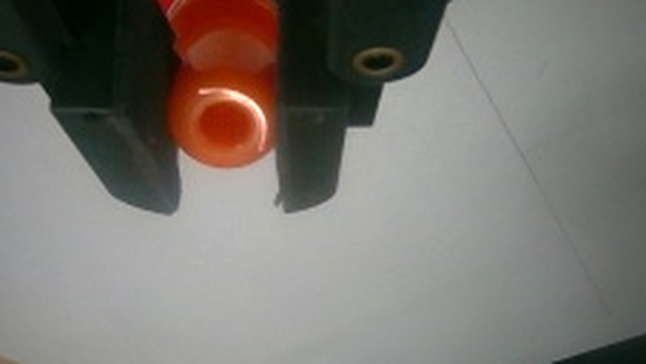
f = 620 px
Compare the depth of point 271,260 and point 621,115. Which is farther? Point 271,260
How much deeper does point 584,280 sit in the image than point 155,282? 5.9 cm
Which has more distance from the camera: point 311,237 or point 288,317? Point 288,317
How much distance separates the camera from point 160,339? 34.8 cm
